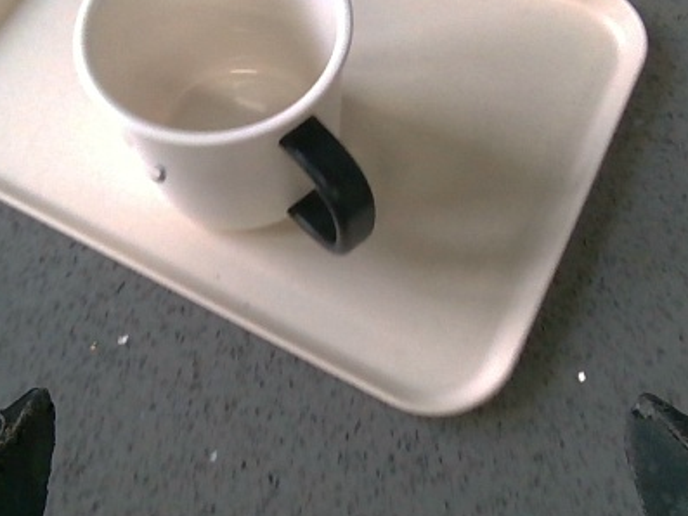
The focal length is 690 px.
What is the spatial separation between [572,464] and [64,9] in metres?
0.312

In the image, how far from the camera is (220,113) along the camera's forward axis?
313 mm

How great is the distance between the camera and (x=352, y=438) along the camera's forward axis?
266mm

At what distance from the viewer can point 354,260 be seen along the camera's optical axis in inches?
11.44

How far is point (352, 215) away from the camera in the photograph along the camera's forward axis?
23.4 cm

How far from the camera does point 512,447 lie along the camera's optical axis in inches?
10.47

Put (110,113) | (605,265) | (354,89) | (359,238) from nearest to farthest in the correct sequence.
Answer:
(110,113)
(359,238)
(605,265)
(354,89)

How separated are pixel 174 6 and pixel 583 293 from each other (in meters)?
0.198

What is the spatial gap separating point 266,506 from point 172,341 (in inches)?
2.94

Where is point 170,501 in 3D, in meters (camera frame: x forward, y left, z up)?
(0.256, 0.066, -0.092)

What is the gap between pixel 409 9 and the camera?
0.338m

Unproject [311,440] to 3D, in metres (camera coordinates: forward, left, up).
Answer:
(0.265, 0.013, -0.070)

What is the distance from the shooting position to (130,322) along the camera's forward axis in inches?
11.04

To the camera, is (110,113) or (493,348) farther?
(493,348)

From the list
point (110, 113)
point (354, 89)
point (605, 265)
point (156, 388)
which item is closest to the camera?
point (110, 113)

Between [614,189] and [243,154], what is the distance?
6.72 inches

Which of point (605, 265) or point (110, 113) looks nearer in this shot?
point (110, 113)

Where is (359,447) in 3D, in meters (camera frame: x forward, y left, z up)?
(0.265, -0.006, -0.072)

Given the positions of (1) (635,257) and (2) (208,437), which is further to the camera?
(1) (635,257)

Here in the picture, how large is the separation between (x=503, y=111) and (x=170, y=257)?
0.162 meters

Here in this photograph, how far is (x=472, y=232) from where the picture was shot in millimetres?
296

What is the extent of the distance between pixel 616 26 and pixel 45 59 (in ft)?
0.893

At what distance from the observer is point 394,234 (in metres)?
0.295
